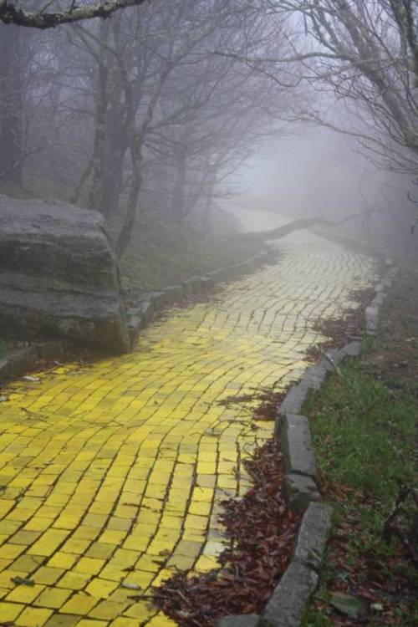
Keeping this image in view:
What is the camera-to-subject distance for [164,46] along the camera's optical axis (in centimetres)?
1675

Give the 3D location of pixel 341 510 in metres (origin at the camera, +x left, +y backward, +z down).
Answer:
(-0.81, -3.91, 1.20)

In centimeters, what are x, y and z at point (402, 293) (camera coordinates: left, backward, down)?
(-415, -1380, -42)

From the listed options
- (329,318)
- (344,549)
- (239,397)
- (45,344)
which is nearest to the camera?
(344,549)

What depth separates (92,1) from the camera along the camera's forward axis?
12.8 meters

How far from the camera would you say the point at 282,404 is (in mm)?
5523

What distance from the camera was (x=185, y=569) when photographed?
3.38 meters

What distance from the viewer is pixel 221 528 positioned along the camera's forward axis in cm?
380

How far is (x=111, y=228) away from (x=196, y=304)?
4745mm

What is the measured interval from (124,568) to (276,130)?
20.2m

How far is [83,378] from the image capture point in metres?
6.71

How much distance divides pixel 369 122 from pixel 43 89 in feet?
57.1

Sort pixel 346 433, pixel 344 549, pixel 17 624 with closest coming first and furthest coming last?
pixel 17 624 < pixel 344 549 < pixel 346 433

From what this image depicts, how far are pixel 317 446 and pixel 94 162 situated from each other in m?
7.96

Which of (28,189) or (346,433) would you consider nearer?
(346,433)

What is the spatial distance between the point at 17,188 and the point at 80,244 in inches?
296

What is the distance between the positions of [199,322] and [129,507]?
580 cm

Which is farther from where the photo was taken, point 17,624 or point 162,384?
point 162,384

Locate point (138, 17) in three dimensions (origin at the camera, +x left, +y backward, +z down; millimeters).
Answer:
(1130, -10289, -4727)

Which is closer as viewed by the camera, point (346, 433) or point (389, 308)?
point (346, 433)

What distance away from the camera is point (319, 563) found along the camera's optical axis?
10.8 ft

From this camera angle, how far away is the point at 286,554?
3451mm

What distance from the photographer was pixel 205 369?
6926 millimetres
